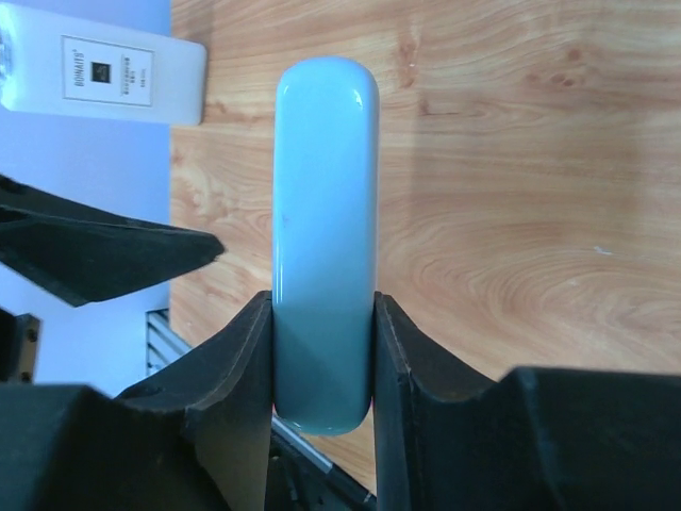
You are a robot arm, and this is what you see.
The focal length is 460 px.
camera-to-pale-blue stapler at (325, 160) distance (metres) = 0.117
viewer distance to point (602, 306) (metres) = 0.201
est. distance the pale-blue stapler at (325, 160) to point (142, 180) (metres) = 0.491
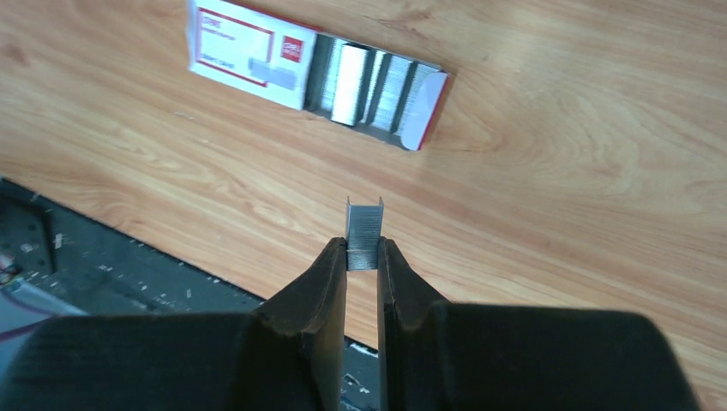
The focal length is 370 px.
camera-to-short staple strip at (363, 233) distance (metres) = 0.134
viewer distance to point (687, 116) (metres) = 0.144
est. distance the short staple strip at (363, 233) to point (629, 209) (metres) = 0.126
